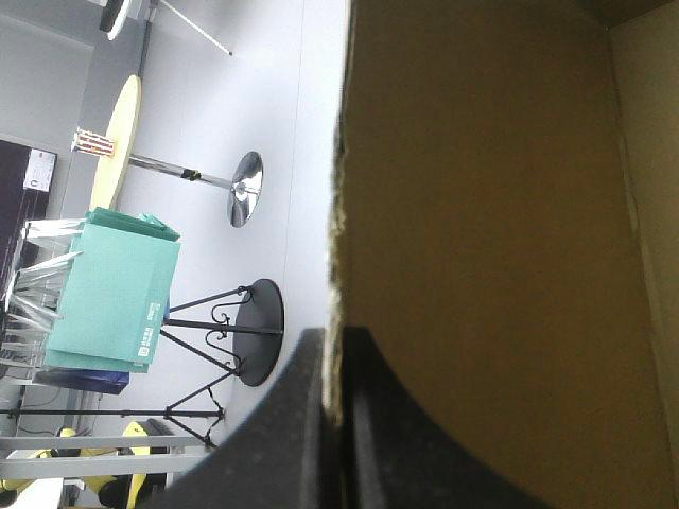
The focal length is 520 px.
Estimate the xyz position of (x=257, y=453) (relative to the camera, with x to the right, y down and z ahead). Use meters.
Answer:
(-0.010, 0.030, 0.070)

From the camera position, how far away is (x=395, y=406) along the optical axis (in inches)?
3.29

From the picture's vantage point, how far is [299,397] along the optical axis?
0.281 feet

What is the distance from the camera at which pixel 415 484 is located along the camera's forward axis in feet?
0.206

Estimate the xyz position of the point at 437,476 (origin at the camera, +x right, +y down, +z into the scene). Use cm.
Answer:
(1.3, 3.0, 6.5)

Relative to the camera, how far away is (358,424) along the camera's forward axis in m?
0.080

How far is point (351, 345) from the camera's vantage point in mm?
105

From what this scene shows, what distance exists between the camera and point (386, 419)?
79 millimetres

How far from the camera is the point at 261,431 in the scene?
0.076m

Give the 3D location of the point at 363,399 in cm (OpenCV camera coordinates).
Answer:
(0.5, 2.8, 8.6)

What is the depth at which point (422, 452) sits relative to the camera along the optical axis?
7.1 cm

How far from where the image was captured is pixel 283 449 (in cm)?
7.1

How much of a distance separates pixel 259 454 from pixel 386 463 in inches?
0.66
